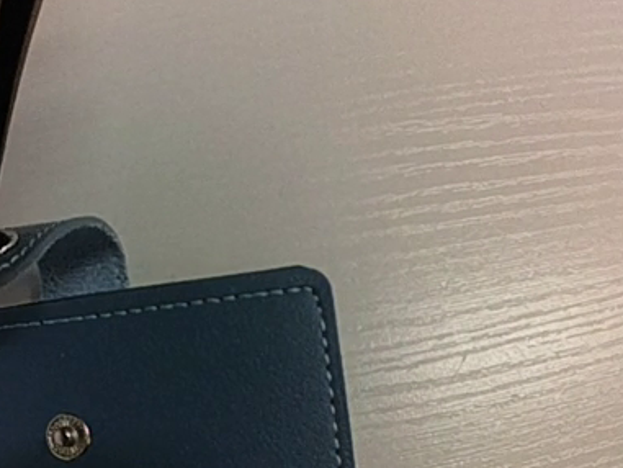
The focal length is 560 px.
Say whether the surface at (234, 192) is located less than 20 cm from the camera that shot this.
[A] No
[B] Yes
B
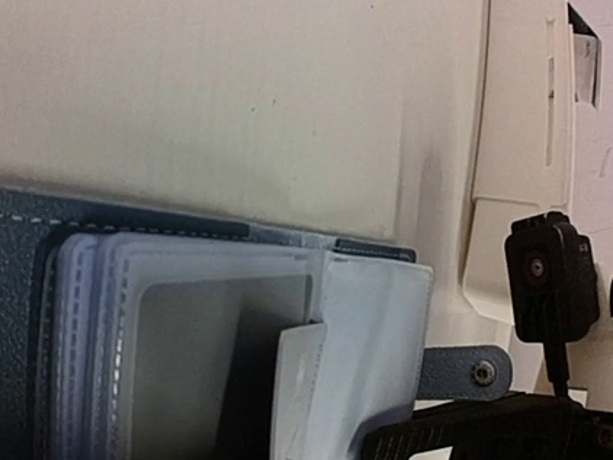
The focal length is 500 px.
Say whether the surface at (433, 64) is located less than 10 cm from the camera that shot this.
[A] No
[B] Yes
A
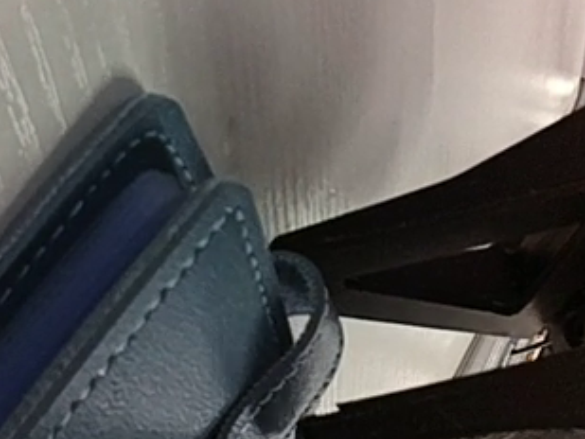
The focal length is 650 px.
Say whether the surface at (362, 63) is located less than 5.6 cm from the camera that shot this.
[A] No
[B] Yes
A
